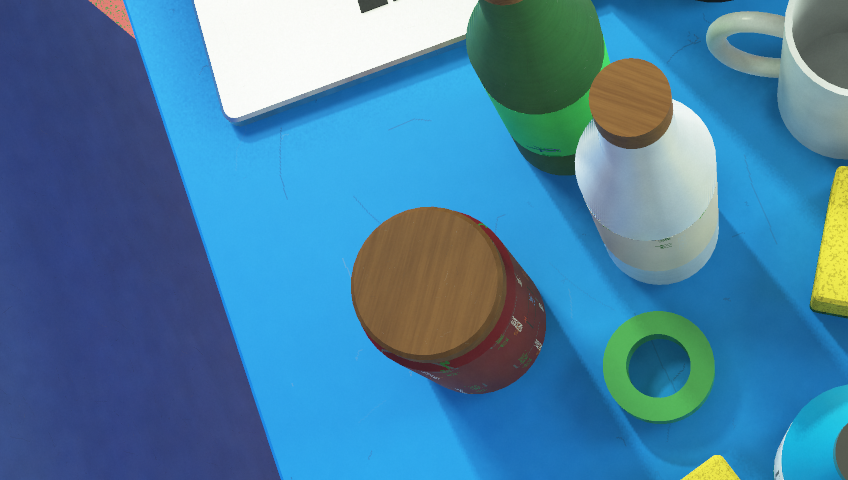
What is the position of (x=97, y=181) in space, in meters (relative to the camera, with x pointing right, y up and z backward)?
(-0.262, 0.047, -1.126)

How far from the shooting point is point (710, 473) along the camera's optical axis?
2.215 ft

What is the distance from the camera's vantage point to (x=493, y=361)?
0.651 metres

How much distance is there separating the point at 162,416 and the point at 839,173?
572mm

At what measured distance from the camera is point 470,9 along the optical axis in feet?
2.516

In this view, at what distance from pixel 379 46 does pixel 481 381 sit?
0.671ft

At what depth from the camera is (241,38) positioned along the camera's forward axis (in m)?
0.793

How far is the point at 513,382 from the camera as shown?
2.384 ft

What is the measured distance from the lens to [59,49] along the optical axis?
1.165 meters

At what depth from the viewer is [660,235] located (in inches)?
23.94

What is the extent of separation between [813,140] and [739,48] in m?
0.070

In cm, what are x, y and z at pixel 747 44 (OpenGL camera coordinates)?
(17.1, 10.4, -74.3)

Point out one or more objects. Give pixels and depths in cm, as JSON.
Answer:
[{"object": "bottle", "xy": [648, 175], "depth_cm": 56.0}]

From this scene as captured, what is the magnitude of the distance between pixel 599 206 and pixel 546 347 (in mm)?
155

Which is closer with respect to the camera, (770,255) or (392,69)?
(770,255)

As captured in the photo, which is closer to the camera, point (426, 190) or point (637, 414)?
point (637, 414)

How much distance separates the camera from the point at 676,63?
0.749 meters

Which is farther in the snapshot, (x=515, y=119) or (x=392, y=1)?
(x=392, y=1)
